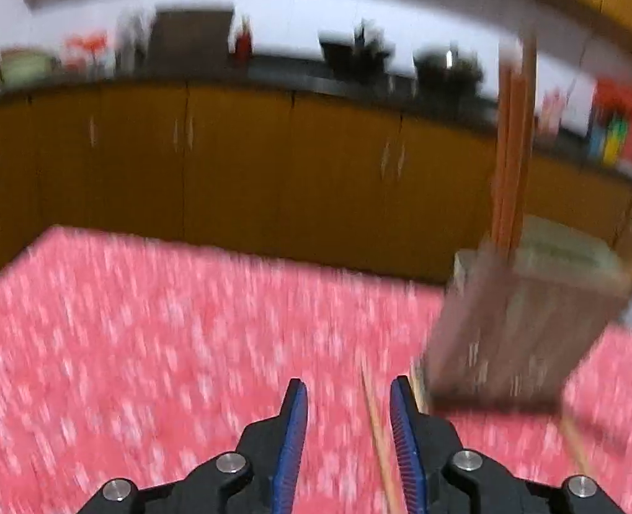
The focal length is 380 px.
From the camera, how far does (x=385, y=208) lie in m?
1.404

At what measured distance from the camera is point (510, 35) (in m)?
1.501

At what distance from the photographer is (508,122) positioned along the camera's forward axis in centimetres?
15.1

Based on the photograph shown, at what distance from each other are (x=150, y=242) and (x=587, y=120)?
7.545 ft

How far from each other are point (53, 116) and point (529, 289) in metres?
1.682

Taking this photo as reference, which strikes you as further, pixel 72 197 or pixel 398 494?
pixel 72 197

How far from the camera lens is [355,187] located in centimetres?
136.6

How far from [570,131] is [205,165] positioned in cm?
185.0

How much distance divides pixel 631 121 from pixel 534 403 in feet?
6.403

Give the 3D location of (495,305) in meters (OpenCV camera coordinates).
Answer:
(0.110, 0.029, 0.217)

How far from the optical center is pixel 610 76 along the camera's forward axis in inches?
59.36

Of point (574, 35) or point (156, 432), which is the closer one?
point (156, 432)

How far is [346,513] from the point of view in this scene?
195 millimetres

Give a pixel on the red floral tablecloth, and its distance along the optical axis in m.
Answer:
[103, 387], 0.246 m

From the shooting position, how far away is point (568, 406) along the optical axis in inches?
11.39

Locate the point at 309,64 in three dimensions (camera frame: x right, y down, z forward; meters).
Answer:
(-0.047, -0.899, 1.636)

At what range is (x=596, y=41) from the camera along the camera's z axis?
1.428 meters

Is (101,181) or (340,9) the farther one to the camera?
(340,9)

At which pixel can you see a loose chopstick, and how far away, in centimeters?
(394,511), 19.7 centimeters

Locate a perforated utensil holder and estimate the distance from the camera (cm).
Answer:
(518, 324), 22.3 cm
